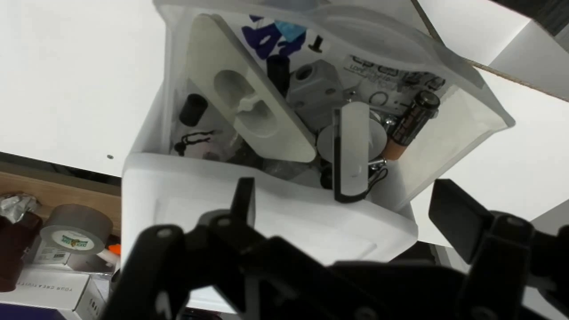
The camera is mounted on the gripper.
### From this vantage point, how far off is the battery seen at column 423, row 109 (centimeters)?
The depth is 17.9 centimeters.

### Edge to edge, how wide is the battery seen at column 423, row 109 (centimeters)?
Probably around 1.3 centimeters.

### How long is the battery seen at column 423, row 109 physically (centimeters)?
4.9 centimeters.

